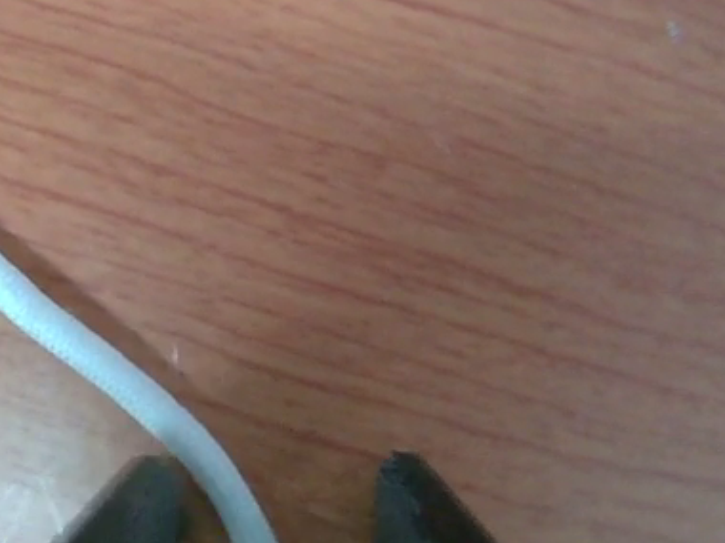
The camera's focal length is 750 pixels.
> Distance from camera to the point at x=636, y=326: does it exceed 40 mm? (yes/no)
Yes.
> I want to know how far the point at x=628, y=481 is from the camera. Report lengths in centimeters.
10.2
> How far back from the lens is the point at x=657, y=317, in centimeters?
10.0
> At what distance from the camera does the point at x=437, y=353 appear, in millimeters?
99
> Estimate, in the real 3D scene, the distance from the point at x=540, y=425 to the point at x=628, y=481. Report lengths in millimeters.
13
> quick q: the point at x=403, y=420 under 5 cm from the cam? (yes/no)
No.
